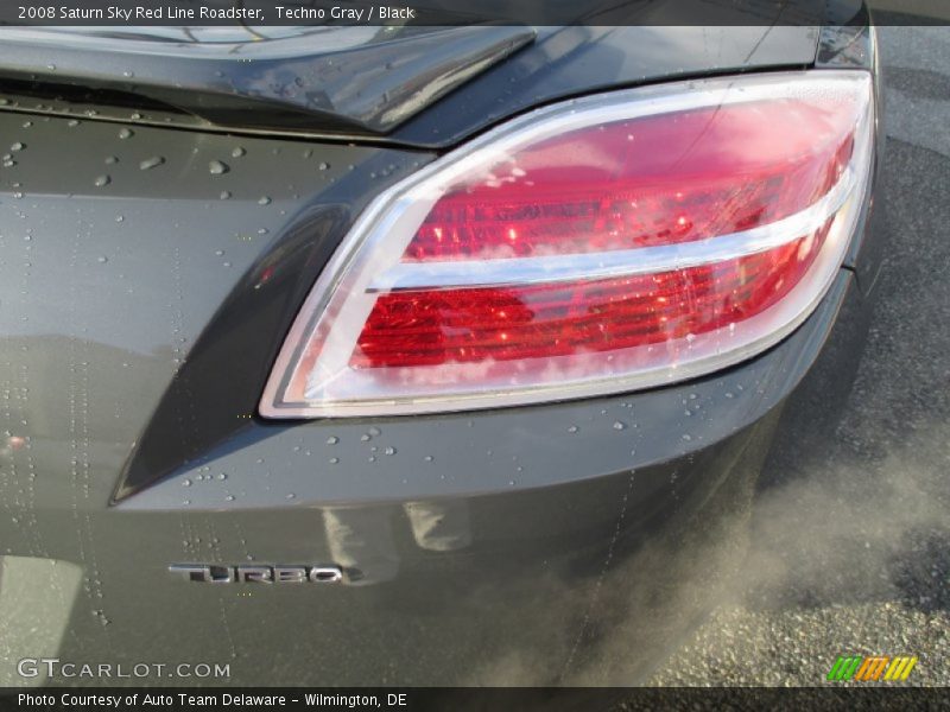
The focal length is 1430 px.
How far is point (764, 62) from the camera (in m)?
0.946
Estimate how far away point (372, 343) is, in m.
0.874
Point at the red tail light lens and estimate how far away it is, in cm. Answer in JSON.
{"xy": [589, 252], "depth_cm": 87.5}
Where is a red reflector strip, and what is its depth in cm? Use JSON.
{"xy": [578, 313], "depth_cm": 88.6}
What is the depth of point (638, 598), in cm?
95.6
